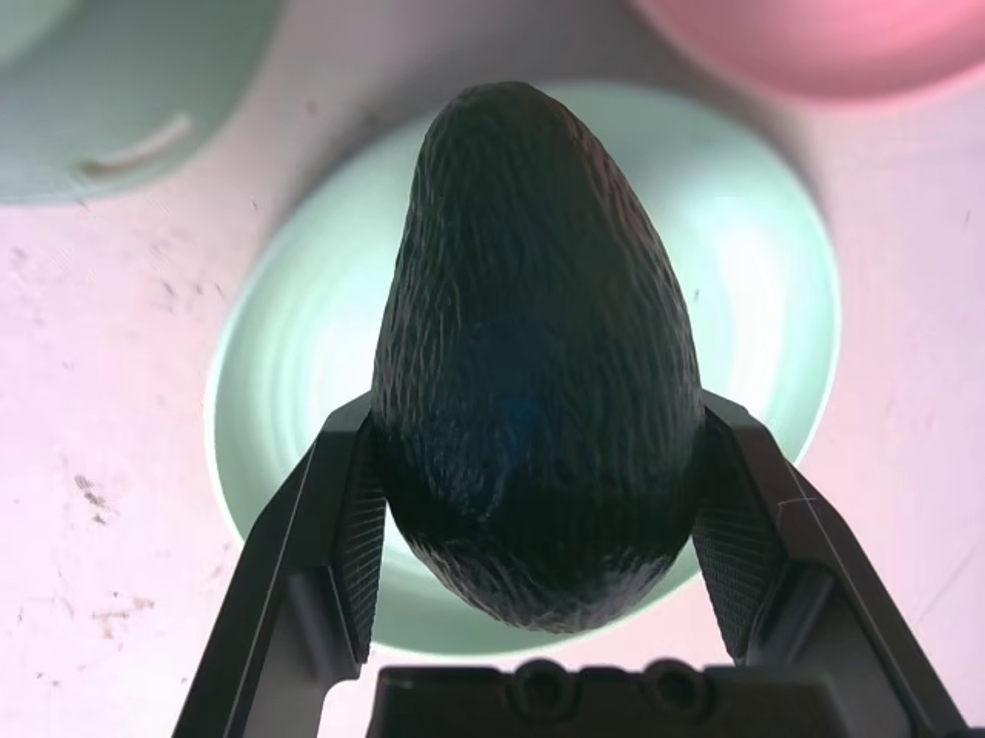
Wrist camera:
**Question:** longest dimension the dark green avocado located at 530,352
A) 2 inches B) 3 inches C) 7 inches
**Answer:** B

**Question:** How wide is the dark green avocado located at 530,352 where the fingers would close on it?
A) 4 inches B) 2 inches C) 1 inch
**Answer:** B

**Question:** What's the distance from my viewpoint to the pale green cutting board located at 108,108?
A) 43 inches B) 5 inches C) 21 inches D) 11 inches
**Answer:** B

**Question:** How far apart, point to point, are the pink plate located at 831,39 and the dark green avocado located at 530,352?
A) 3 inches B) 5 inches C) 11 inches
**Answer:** B

